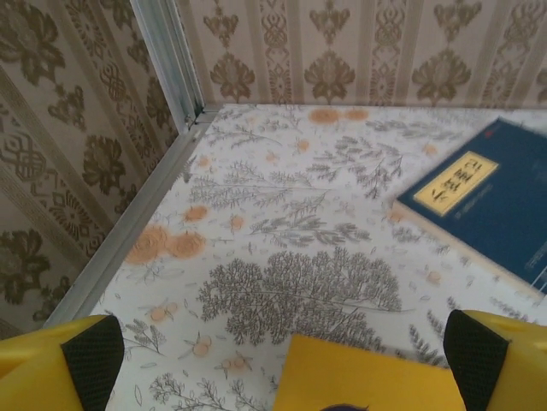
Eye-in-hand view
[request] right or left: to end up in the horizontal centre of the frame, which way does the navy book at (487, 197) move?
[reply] left
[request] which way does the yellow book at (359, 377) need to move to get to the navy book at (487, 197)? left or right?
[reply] right
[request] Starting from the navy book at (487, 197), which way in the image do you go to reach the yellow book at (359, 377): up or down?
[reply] down
